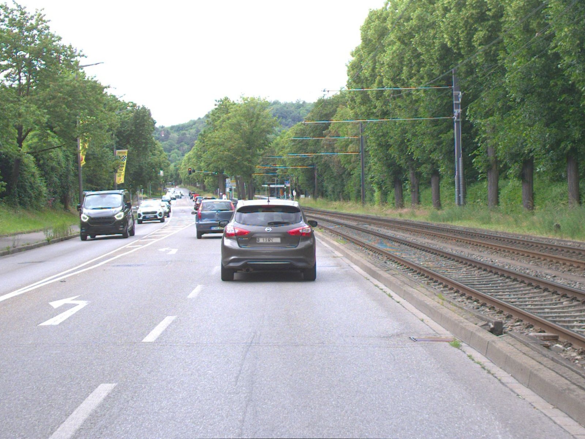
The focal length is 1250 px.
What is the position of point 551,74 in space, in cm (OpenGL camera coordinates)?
(1035, 576, -5007)

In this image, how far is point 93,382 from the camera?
402 inches

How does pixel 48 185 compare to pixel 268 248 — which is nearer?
pixel 268 248

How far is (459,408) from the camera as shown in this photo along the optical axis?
9.15 meters

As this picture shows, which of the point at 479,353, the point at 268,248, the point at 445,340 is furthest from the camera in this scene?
the point at 268,248

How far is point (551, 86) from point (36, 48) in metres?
32.9

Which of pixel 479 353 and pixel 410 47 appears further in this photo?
pixel 410 47

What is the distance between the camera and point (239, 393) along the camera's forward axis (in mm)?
9672

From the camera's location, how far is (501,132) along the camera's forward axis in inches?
2552

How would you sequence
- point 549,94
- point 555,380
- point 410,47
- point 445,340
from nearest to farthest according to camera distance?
point 555,380, point 445,340, point 549,94, point 410,47

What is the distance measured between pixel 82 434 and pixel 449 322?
7.89m

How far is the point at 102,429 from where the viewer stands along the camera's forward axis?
8188mm

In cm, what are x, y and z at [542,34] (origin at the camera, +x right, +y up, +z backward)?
(1030, 760, -5179)

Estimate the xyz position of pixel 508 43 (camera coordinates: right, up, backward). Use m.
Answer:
(9.85, 7.97, -57.20)

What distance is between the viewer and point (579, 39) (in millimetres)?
41993

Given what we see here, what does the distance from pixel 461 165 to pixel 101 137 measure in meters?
21.7

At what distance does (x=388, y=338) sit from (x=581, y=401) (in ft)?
16.4

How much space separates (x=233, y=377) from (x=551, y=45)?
1645 inches

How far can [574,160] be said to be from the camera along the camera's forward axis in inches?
2200

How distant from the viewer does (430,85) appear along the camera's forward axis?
2915 inches

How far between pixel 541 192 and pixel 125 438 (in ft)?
173

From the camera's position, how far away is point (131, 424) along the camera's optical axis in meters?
8.38

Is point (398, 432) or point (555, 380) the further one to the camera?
point (555, 380)
